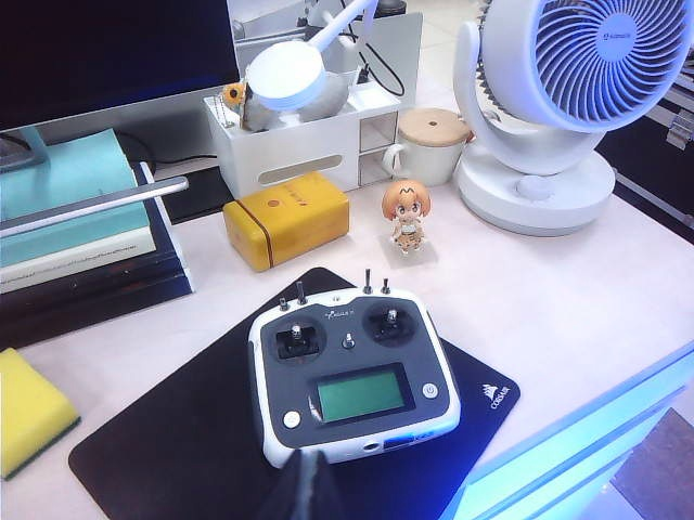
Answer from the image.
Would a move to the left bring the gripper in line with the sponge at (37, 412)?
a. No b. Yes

b

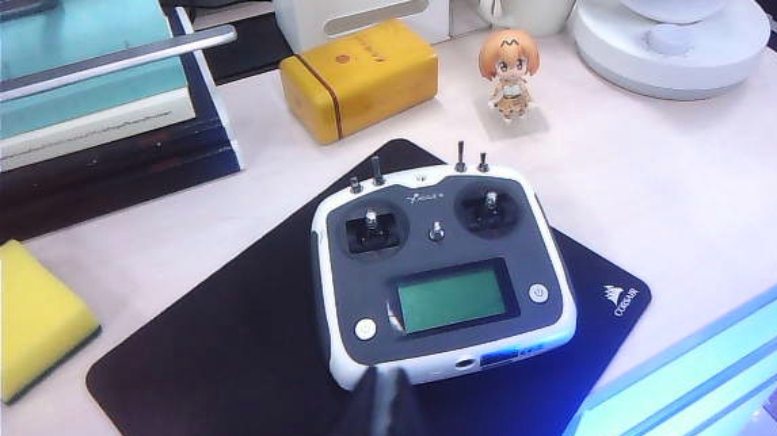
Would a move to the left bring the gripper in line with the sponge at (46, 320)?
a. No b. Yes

b

